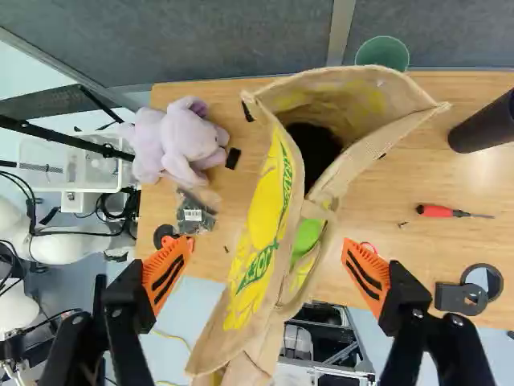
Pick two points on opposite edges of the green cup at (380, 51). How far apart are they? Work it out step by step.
True size ≈ 9.6 cm
Edges: (359, 48), (409, 55)
Size in pixels = √((409 − 359)² + (55 − 48)²) = 50 px
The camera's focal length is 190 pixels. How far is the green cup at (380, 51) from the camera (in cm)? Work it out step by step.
Depth = focal length × true size ÷ size in pixels = 190 × 9.6 ÷ 50 = 36.5 cm
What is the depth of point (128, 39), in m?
0.498
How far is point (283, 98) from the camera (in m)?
0.241
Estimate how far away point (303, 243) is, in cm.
42.5
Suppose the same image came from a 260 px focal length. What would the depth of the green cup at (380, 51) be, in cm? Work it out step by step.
Depth = focal length × true size ÷ size in pixels = 260 × 9.6 ÷ 50 = 49.9 cm
